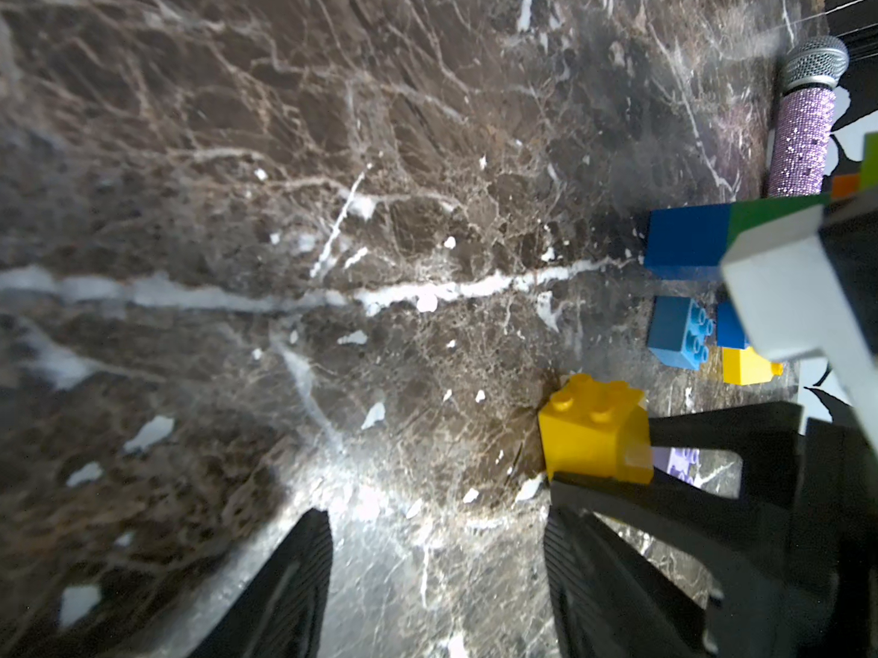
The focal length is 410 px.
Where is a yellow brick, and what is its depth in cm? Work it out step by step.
Pixel: (592, 419)
Edges: (539, 423), (649, 431)
Size in pixels = √((649 - 539)² + (431 - 423)²) = 110 px
True size ≈ 4.3 cm
Distance = focal length · true size / size in pixels = 410 · 4.3 / 110 = 16.0 cm
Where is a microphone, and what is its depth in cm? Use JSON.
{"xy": [813, 70], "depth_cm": 38.9}
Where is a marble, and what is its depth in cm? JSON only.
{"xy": [211, 158], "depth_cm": 8.9}
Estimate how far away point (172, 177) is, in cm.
8.4
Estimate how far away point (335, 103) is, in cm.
10.7
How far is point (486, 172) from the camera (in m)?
0.146
